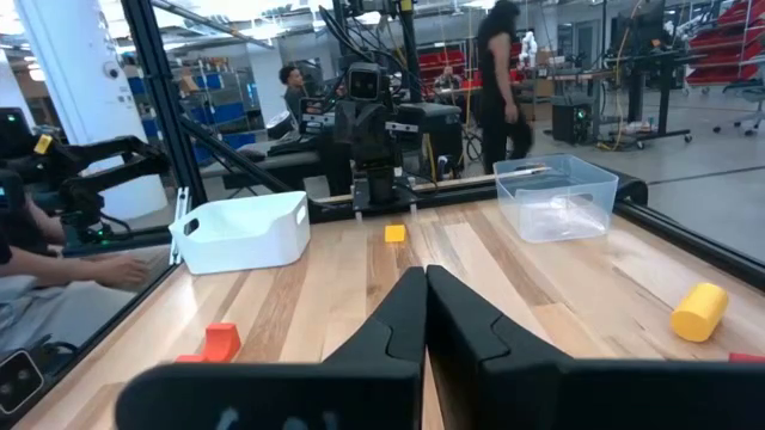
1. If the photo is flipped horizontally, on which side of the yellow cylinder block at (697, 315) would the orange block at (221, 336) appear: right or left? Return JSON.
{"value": "right"}
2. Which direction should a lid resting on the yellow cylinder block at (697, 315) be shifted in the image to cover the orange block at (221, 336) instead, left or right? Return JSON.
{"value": "left"}
